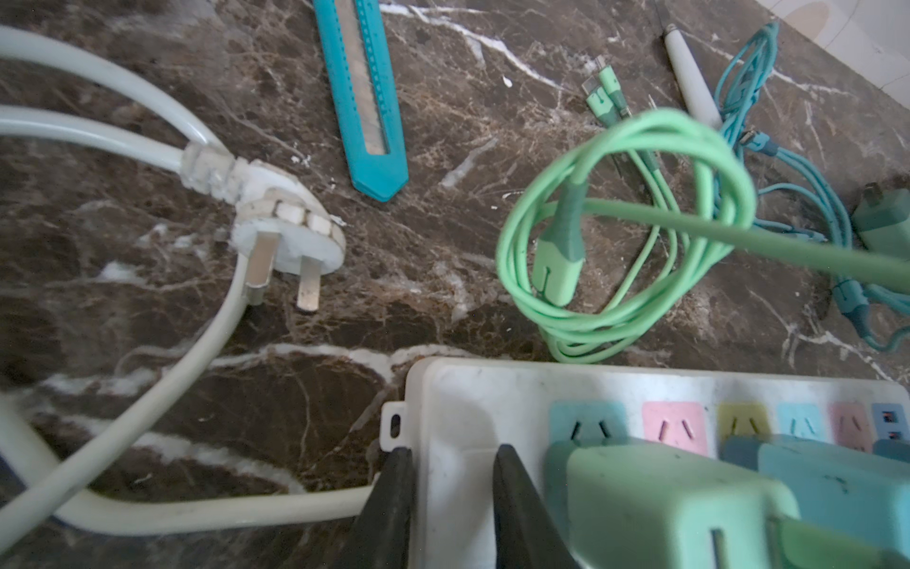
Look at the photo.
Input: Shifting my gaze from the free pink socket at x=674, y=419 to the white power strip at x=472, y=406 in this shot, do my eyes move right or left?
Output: Left.
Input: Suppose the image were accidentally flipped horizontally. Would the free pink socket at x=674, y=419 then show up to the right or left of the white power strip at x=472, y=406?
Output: Left.
